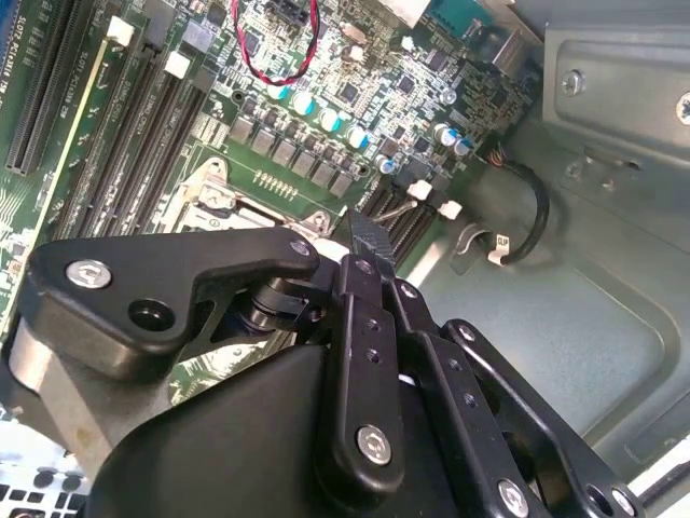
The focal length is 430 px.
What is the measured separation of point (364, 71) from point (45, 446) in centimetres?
29.8

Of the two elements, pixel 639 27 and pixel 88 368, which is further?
pixel 639 27

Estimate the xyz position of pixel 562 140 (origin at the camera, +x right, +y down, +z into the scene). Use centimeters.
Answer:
(8.7, -4.7, 16.9)

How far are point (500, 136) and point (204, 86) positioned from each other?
14.3cm

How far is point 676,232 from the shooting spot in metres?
0.13

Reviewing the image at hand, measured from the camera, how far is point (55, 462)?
280 millimetres

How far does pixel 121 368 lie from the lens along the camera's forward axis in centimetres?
6.3

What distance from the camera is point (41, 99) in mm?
166

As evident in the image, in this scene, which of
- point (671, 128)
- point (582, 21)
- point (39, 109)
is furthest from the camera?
point (39, 109)

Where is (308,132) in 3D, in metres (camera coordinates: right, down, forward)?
(-0.016, -0.057, 0.194)

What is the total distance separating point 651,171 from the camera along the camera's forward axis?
127 millimetres

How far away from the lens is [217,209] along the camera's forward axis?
199 mm

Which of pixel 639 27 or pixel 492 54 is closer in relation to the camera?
pixel 639 27

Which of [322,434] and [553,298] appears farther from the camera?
[553,298]

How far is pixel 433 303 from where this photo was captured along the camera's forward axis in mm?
224

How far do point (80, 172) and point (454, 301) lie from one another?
0.18 meters

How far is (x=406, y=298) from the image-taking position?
12.6cm

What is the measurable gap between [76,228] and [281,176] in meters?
0.10

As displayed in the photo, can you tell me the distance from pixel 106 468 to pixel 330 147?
0.550ft

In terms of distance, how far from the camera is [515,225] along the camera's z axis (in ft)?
0.62

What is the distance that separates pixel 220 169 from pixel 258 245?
0.10 meters

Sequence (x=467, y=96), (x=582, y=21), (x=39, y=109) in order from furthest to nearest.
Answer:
(x=467, y=96), (x=39, y=109), (x=582, y=21)

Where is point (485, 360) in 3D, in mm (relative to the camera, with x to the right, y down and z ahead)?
(36, 26, 109)
